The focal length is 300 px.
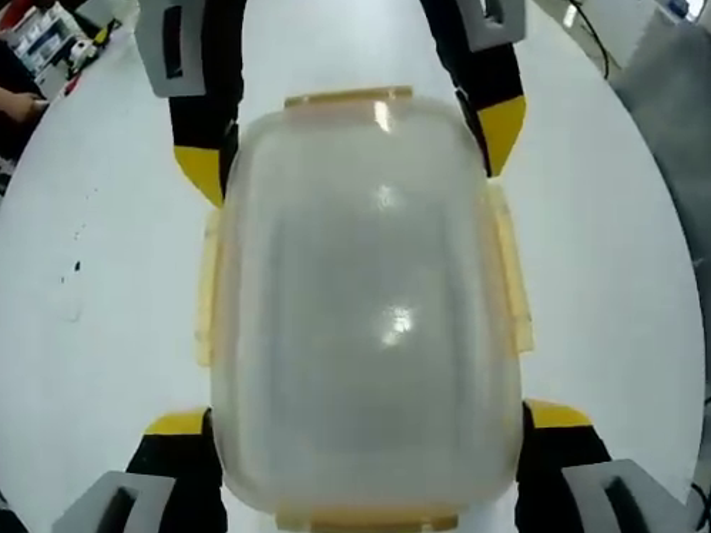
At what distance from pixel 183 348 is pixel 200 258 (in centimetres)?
6.3

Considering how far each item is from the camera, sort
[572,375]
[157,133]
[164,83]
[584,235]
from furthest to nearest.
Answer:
[157,133] → [584,235] → [572,375] → [164,83]

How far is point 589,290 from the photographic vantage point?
158 millimetres

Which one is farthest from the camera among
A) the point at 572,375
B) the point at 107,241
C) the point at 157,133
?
the point at 157,133

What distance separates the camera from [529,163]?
19.0 cm

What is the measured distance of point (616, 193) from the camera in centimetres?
17.6

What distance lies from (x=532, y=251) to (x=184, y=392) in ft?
0.801

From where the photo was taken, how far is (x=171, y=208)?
208 millimetres

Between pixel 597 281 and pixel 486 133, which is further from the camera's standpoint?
pixel 597 281

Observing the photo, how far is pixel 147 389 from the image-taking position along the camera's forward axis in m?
0.166

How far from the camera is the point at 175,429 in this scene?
75 mm

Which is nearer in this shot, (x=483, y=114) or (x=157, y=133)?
(x=483, y=114)

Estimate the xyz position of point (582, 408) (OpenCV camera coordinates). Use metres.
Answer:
(0.143, 0.090, 0.136)

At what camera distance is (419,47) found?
24.2 cm

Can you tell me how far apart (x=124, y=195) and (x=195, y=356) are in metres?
0.181

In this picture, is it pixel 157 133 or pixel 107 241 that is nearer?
pixel 107 241

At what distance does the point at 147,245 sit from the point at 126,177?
0.102 metres

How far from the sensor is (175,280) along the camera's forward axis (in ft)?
0.617

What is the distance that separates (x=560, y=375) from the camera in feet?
0.475

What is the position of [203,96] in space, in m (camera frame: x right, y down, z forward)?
(-0.054, -0.060, 0.084)

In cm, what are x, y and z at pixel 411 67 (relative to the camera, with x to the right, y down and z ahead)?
(4.9, -18.3, 23.1)

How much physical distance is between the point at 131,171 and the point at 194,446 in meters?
0.282

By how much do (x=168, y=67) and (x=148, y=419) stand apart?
215 millimetres
